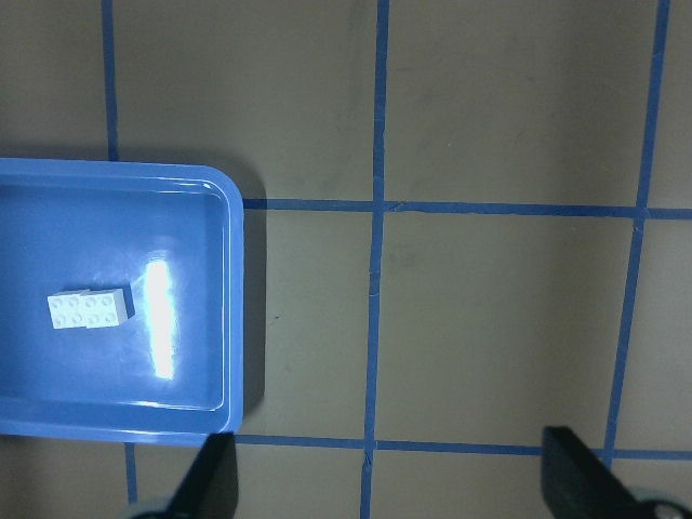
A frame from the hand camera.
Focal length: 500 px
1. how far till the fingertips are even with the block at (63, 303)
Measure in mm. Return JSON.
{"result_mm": 309}
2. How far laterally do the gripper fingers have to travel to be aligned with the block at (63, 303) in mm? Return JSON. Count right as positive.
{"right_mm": -280}
